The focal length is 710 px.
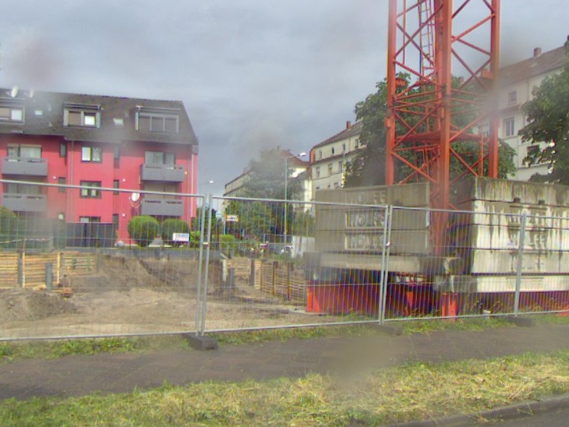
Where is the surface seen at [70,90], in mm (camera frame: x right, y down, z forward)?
(-19061, -10465, 62008)

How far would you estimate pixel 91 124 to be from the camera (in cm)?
5787

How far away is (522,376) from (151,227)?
42679mm

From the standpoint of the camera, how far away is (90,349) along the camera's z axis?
342 inches

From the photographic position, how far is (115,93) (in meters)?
63.3

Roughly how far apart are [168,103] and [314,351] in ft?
175

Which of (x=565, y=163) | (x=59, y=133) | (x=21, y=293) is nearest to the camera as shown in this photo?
(x=565, y=163)

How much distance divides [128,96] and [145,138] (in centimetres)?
622

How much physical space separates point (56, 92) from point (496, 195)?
5175 cm

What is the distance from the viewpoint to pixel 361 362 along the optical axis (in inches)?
319

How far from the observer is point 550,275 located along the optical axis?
1813cm

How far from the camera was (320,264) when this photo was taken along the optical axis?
769 inches

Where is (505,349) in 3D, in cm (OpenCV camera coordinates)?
(284, 170, 962)

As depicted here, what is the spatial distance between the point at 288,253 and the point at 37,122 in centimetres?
2259

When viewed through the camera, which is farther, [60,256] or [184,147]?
[184,147]

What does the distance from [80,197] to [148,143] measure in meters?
7.40

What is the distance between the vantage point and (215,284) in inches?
1924

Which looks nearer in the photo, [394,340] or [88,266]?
[394,340]

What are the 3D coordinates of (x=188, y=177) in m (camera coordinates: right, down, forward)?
(-8.31, -3.00, 60.67)

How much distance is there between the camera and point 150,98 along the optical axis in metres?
64.1

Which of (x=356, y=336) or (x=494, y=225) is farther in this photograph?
(x=494, y=225)

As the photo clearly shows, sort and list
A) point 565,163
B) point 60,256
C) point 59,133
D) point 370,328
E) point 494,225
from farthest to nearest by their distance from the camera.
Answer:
point 59,133 → point 60,256 → point 565,163 → point 494,225 → point 370,328

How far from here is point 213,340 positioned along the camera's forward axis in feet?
30.8
